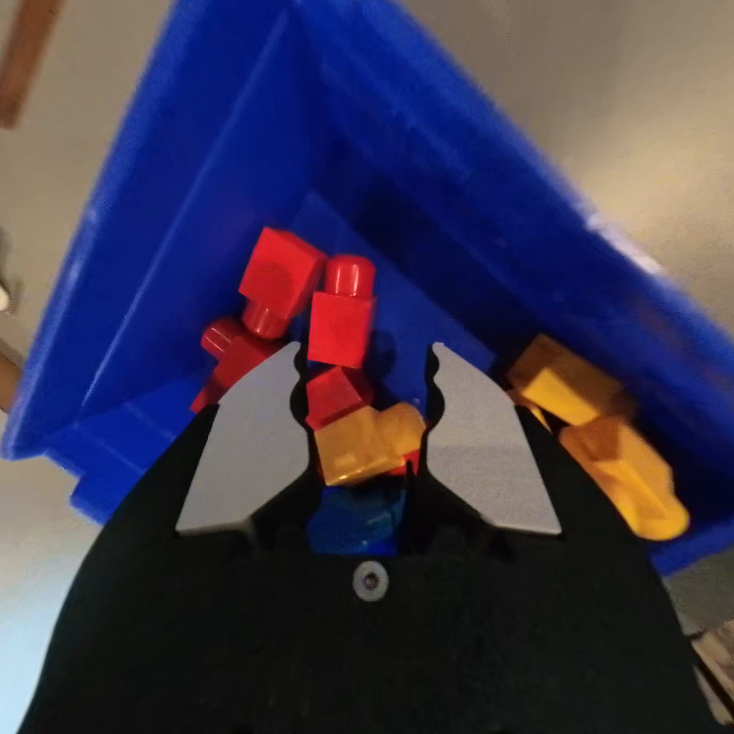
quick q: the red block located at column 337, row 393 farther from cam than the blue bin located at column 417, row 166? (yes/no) yes
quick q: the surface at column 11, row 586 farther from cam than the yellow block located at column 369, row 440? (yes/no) yes
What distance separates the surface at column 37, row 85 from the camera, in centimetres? Approximately 18.2 cm.
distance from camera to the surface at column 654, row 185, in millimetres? Looks like 154 mm.
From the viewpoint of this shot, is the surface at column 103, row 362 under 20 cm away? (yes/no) yes
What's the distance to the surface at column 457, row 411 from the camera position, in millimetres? Around 90 mm.
